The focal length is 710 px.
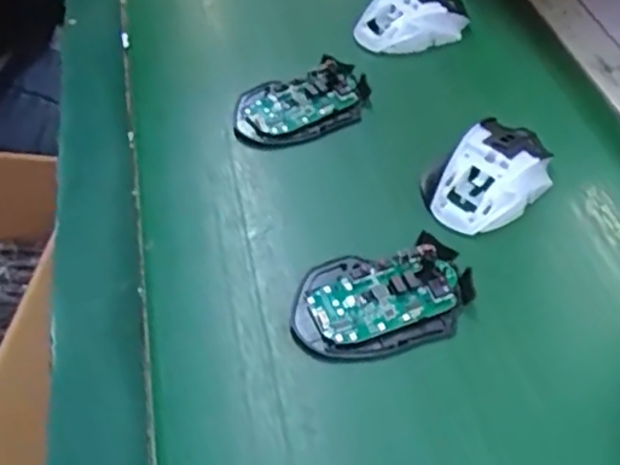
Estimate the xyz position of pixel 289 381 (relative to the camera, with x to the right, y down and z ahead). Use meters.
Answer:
(-0.012, 0.084, 0.413)

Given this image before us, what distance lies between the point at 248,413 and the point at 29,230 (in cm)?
53.0

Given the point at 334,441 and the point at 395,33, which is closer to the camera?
the point at 334,441

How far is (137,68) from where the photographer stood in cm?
63.0

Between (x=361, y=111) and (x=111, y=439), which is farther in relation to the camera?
(x=361, y=111)

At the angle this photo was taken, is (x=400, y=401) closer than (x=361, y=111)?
Yes

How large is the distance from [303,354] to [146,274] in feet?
0.396

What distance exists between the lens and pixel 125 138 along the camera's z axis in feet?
1.829

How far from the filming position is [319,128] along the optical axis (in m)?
0.557

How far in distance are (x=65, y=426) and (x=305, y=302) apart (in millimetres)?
151

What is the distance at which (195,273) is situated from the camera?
466 millimetres

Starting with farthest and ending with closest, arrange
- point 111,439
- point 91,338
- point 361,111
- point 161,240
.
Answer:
point 361,111
point 161,240
point 91,338
point 111,439

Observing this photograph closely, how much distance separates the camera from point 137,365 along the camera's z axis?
434 millimetres

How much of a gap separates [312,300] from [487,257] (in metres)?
0.123

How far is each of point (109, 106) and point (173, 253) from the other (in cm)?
16.4

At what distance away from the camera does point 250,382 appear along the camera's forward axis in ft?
1.349

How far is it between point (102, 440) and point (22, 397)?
18.4 cm

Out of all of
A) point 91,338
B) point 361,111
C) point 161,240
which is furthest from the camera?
point 361,111

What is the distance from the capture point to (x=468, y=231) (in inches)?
19.36

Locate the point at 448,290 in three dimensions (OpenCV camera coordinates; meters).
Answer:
(0.088, 0.036, 0.451)

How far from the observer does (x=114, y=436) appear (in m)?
0.393

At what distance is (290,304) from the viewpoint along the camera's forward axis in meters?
0.450

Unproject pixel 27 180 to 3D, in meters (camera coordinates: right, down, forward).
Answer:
(-0.301, -0.056, 0.767)
